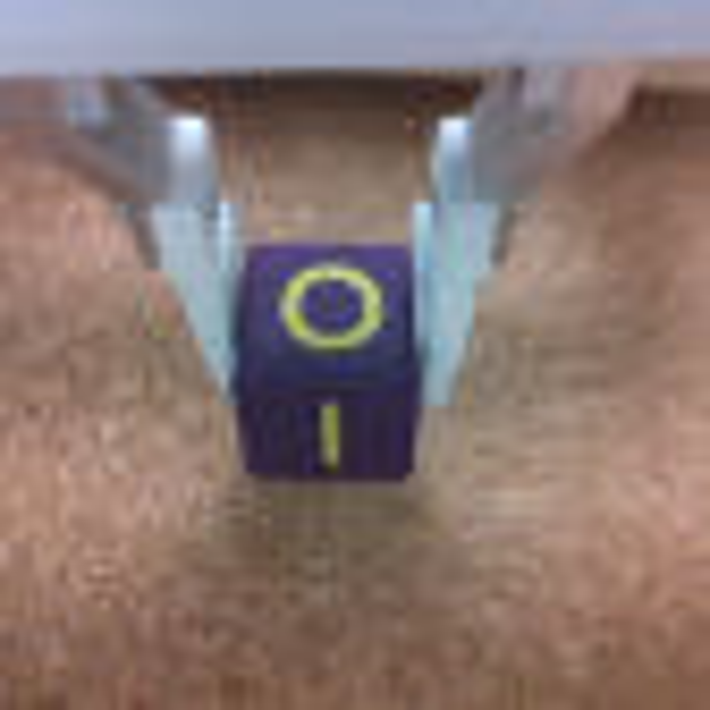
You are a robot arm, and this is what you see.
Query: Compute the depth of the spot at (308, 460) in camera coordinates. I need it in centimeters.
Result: Roughly 20.0 centimeters.
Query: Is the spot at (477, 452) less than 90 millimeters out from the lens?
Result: No.
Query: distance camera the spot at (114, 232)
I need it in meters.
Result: About 0.253 meters from the camera.
